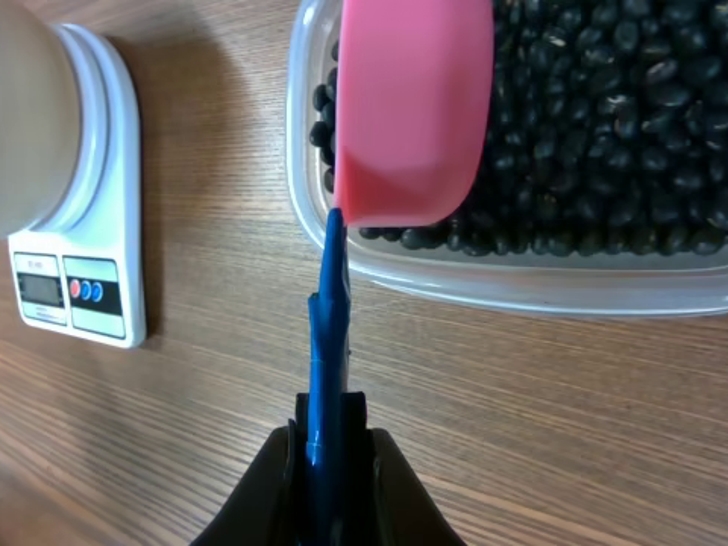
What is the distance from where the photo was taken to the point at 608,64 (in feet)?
0.550

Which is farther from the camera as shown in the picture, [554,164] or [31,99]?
[31,99]

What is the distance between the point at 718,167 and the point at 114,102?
1.018ft

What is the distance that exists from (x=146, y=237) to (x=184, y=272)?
44 mm

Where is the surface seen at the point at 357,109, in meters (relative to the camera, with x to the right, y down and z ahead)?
(-0.002, -0.040, 0.119)

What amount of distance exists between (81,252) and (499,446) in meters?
0.292

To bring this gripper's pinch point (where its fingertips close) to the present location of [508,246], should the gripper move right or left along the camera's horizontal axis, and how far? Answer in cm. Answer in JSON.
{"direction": "right", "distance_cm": 5.4}

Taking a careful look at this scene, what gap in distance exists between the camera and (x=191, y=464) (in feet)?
1.054

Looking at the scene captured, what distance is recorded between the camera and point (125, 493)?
36.1 cm

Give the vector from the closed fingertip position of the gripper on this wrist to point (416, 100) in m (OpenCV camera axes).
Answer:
(0.019, -0.076, 0.025)

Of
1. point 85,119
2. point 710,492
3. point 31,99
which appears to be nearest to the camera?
point 710,492

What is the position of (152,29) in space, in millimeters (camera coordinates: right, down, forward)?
(-139, -160, 311)

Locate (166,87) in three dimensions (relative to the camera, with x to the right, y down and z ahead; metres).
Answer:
(-0.128, -0.120, 0.309)

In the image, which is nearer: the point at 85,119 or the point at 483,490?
the point at 483,490

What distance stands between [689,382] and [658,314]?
7.4cm

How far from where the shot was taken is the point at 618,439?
19.7 centimetres

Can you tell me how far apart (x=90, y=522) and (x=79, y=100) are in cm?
33.3

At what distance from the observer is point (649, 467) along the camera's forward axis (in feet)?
0.631

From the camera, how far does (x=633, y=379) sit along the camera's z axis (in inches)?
7.61

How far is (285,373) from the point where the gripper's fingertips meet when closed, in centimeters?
18.7

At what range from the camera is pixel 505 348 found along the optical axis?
216mm

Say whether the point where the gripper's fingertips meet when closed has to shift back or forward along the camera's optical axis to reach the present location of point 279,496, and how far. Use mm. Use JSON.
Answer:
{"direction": "back", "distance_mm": 28}

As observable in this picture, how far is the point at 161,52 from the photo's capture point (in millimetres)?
308

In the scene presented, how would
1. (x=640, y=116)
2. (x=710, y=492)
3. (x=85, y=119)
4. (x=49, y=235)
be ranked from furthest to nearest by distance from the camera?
(x=49, y=235)
(x=85, y=119)
(x=710, y=492)
(x=640, y=116)

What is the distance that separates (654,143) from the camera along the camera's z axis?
16.1 cm

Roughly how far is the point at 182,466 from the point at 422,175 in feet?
0.947

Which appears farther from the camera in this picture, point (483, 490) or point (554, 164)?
point (483, 490)
